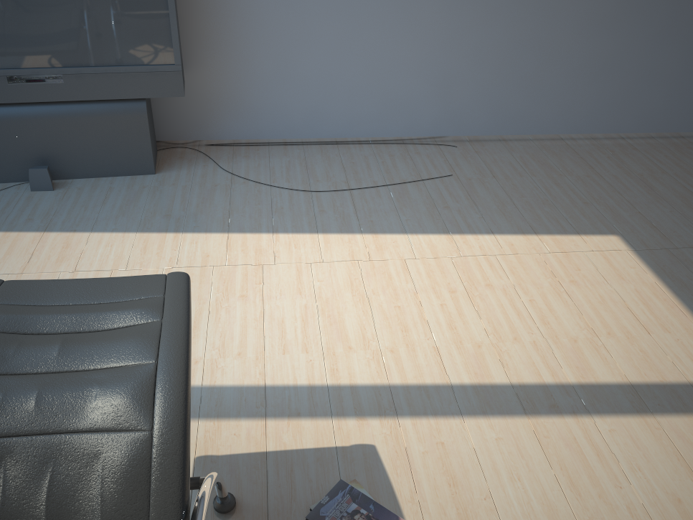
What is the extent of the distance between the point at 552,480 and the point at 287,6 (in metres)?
3.28

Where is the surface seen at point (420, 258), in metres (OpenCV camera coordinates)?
(0.40, -0.01, 3.40)

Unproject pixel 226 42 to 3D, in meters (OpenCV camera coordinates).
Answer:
(-0.80, -1.44, 4.22)

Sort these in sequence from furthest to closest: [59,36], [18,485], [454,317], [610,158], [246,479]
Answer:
[610,158]
[59,36]
[454,317]
[246,479]
[18,485]

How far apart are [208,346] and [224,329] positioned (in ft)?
0.42

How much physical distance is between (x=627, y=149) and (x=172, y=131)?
11.0 feet

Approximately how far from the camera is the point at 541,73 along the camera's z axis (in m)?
4.60

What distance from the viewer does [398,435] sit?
236 cm

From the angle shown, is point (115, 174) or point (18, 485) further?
point (115, 174)

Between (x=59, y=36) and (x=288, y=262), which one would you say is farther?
(x=59, y=36)

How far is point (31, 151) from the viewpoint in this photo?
3915 mm

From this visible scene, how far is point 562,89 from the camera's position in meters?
4.69

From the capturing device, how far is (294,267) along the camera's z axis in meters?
3.28

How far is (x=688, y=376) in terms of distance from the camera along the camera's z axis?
106 inches

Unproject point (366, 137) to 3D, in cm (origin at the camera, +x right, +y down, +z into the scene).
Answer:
(15, -90, 470)

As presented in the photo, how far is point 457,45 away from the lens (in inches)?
174

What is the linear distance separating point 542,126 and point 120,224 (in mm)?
3140

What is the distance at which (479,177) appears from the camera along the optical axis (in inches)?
169

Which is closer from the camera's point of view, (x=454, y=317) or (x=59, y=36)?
(x=454, y=317)

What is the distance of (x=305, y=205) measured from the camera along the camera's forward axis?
12.6 ft

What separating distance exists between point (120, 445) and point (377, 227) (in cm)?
239

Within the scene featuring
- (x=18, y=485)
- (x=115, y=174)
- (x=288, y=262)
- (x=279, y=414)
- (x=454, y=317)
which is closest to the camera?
(x=18, y=485)

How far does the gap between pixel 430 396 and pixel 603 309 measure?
1.09 metres
